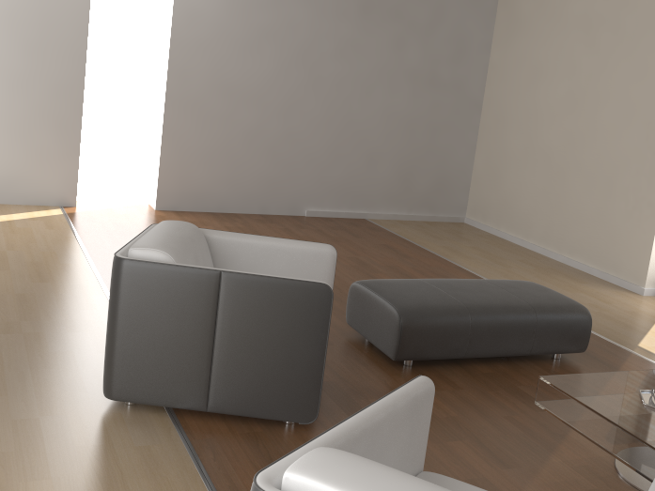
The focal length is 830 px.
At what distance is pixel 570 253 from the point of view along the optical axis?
7540 millimetres

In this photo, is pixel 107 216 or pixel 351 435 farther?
pixel 107 216

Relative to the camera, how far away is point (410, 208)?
8815mm

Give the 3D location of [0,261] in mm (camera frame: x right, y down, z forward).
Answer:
(-2128, 102, 5497)

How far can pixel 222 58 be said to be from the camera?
7631mm

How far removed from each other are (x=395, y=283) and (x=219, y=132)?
11.7 ft

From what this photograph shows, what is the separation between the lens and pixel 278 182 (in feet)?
26.7

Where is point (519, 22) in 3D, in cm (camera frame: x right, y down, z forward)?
(194, -226, 829)

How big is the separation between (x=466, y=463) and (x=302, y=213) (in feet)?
16.8

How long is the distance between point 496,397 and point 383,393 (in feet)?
1.92

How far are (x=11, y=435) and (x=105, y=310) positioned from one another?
1.60 meters

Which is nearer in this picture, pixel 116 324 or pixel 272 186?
pixel 116 324

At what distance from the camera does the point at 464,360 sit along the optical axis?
4671 millimetres

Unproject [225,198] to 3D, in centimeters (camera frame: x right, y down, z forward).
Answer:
(-98, -45, 797)

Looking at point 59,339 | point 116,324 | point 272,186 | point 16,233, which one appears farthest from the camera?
point 272,186

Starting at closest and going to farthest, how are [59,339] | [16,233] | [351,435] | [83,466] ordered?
[351,435] → [83,466] → [59,339] → [16,233]

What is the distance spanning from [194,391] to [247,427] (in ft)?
0.88

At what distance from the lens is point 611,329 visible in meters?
5.62

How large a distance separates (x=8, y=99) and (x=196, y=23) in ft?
5.72

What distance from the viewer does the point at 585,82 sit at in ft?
24.2

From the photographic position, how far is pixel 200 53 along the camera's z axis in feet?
24.7

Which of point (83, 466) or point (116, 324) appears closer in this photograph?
point (83, 466)

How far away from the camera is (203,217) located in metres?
7.68
